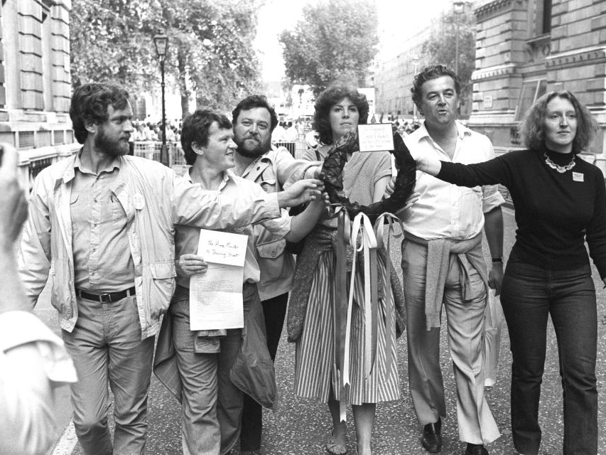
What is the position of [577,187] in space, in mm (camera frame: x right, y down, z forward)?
(1405, -205, 3702)

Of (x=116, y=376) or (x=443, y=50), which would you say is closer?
(x=116, y=376)

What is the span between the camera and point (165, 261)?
3501mm

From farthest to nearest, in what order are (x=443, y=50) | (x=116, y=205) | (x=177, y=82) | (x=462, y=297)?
(x=443, y=50)
(x=177, y=82)
(x=462, y=297)
(x=116, y=205)

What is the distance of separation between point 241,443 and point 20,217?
10.4 ft

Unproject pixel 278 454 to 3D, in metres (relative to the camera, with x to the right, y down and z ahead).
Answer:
(-0.14, 1.31, 4.21)

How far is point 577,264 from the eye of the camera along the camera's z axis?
373cm

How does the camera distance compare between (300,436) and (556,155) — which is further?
(300,436)

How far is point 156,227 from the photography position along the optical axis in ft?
11.5

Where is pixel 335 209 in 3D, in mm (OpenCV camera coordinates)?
(171, -95, 3806)

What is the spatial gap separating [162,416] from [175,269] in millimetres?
1628

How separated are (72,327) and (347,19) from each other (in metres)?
65.0

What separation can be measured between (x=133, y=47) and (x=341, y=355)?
34358 mm

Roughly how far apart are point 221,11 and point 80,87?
3740 centimetres

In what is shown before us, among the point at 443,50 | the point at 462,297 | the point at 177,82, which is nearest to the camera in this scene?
the point at 462,297

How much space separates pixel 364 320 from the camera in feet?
12.8

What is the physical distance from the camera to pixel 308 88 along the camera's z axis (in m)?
67.6

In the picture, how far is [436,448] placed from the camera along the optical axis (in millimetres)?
4174

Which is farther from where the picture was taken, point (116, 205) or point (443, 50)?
point (443, 50)

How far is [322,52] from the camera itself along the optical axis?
214ft

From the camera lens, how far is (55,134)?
21926mm

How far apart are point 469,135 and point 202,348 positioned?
6.48 ft

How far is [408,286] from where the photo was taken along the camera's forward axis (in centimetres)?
427
